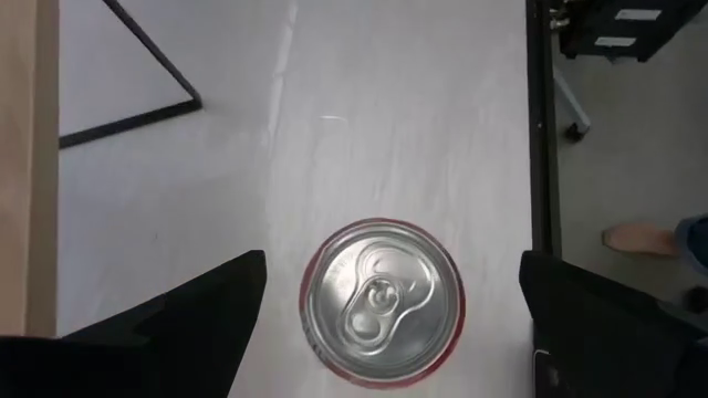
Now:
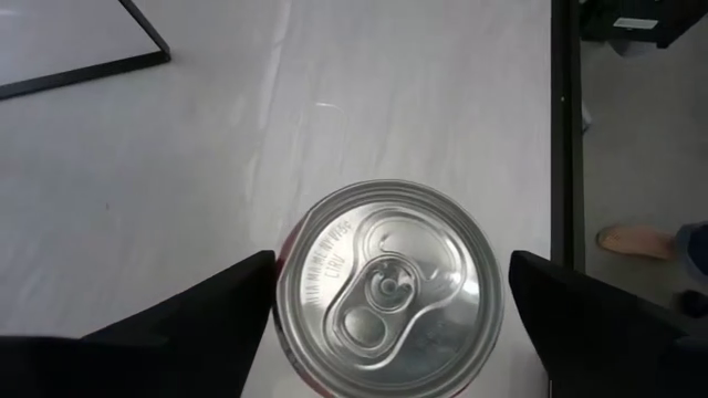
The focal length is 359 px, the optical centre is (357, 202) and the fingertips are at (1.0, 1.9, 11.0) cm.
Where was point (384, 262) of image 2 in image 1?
[377, 280]
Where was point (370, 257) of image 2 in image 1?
[366, 277]
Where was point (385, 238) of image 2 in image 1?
[377, 263]
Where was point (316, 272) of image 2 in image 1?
[330, 290]
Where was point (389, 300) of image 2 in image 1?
[382, 306]
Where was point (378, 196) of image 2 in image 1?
[371, 232]
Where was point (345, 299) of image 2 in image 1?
[352, 307]
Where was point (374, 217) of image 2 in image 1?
[368, 248]
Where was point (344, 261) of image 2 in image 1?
[349, 281]
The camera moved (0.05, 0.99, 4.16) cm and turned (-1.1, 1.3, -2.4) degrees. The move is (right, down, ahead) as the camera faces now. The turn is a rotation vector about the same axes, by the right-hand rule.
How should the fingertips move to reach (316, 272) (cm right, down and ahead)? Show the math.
In image 1: (330, 290)
Lens distortion: small, but the parallax is too slight for a reliable depth
Depth by eye ≈ 9.4 cm
Right of the camera = (x − centre x) × depth / focal length = (316 − 357) × 9.4 / 359 = -1.1 cm
Down from the camera = (y − centre y) × depth / focal length = (272 − 202) × 9.4 / 359 = 1.8 cm
Offset = (right, down, depth) − fingertips = (-1.1, 1.8, 9.4) − (1.0, 1.9, 11.0) = (-2.1, -0.1, -1.6) cm
Between the fingers? maybe
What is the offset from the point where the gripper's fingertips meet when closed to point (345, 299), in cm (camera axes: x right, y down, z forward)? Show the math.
In image 1: (352, 307)
Lens distortion: small
With the camera's turn undone = (352, 307) rotated by (1.1, -1.3, 2.4) degrees = (340, 299)
Parallax in x = 340 − 345 = -5 px, too small to triangulate
Depth by eye ≈ 9.2 cm
Right of the camera = (x − centre x) × depth / focal length = (345 − 357) × 9.2 / 359 = -0.3 cm
Down from the camera = (y − centre y) × depth / focal length = (299 − 202) × 9.2 / 359 = 2.5 cm
Offset = (right, down, depth) − fingertips = (-0.3, 2.5, 9.2) − (1.0, 1.9, 11.0) = (-1.3, 0.6, -1.8) cm
Between the fingers? yes
